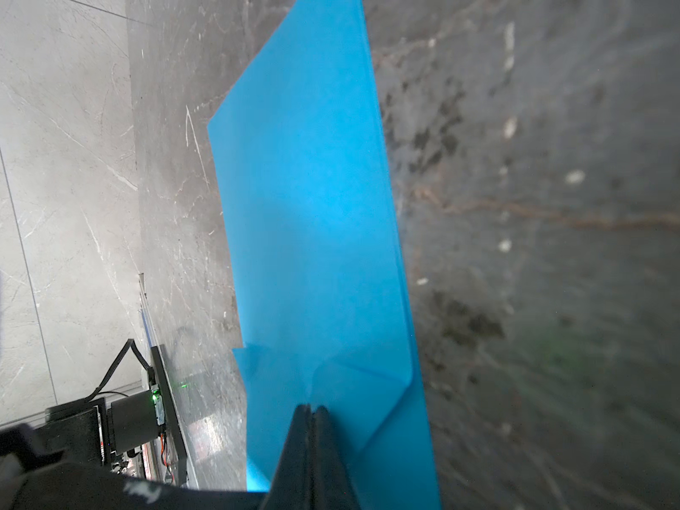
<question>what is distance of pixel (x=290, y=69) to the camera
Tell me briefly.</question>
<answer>The estimated depth of pixel (x=290, y=69) from the camera is 9 cm.</answer>
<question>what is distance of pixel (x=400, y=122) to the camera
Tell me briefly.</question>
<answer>The estimated depth of pixel (x=400, y=122) from the camera is 6 cm.</answer>
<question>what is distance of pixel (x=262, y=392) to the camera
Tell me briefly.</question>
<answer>The estimated depth of pixel (x=262, y=392) from the camera is 13 cm.</answer>
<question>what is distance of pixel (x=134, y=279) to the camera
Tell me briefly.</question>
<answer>The estimated depth of pixel (x=134, y=279) from the camera is 59 cm.</answer>
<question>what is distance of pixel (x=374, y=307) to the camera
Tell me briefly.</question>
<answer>The estimated depth of pixel (x=374, y=307) from the camera is 7 cm.</answer>
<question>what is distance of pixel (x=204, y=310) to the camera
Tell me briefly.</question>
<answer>The estimated depth of pixel (x=204, y=310) from the camera is 20 cm.</answer>
